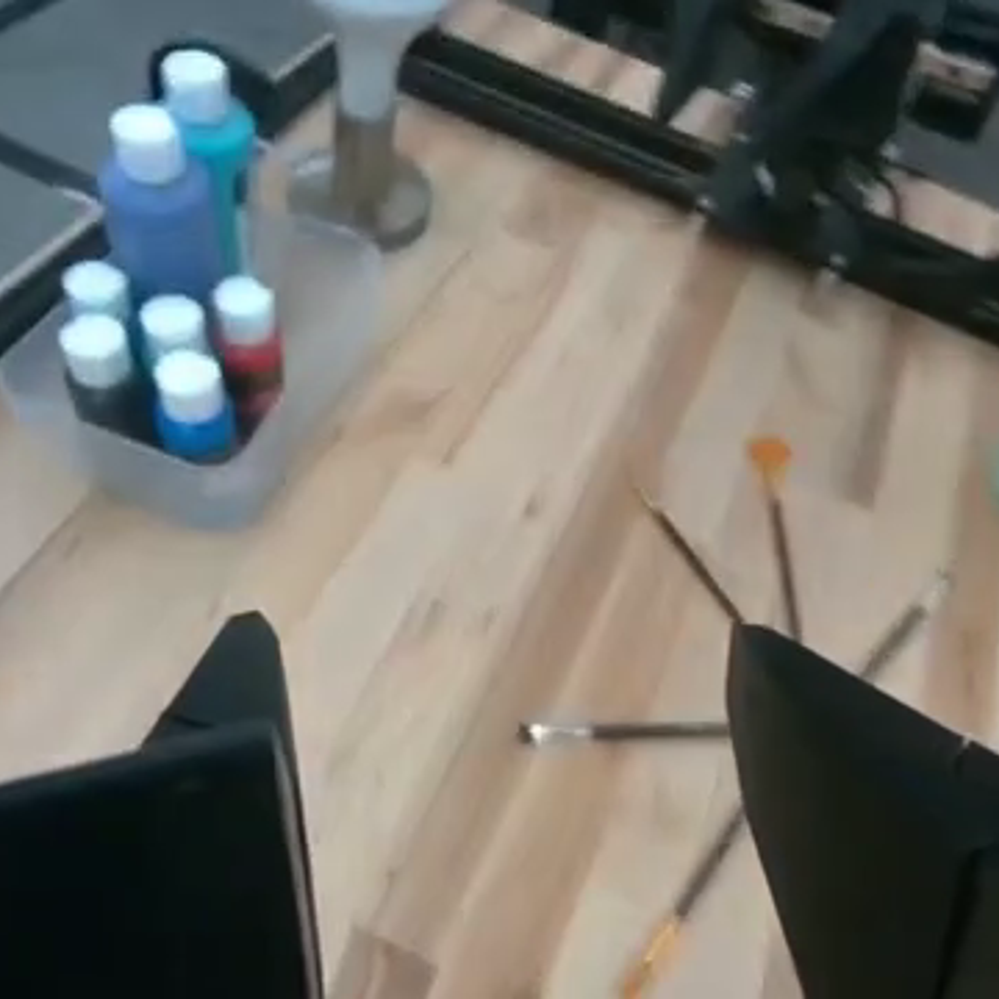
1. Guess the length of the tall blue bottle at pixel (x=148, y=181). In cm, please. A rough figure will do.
Roughly 8 cm.
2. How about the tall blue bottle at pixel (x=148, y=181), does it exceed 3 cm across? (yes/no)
Yes.
